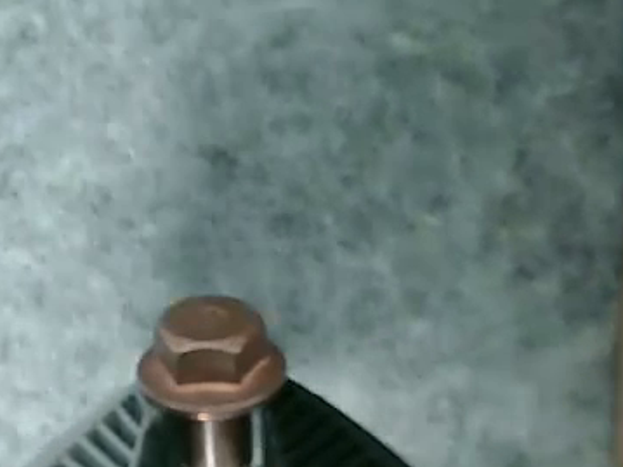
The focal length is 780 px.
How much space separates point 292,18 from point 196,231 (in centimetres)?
3.6

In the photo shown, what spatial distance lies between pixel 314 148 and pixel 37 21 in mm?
46

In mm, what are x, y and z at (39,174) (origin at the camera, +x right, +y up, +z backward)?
(-43, 9, -125)

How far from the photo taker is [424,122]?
0.124 meters

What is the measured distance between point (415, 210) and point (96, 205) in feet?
0.169

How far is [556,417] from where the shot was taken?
140 millimetres

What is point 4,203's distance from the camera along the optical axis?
12.6 centimetres

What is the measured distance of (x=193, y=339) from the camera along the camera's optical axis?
4.23 inches

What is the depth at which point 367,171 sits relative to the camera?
0.414 feet

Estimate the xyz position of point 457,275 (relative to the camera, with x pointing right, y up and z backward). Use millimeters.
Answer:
(24, -7, -132)

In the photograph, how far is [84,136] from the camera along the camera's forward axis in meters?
0.124

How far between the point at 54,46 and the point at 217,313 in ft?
0.156

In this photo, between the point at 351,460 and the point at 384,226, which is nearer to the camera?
the point at 351,460

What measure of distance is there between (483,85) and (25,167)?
0.073m

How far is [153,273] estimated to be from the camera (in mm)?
130

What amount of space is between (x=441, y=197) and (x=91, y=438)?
0.215ft

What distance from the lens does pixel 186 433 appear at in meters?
0.109

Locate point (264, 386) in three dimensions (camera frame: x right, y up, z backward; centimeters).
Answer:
(-0.7, -2.1, -10.8)

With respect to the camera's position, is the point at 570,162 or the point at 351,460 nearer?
the point at 351,460

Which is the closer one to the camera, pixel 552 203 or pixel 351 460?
pixel 351 460

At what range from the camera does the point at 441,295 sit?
132 millimetres
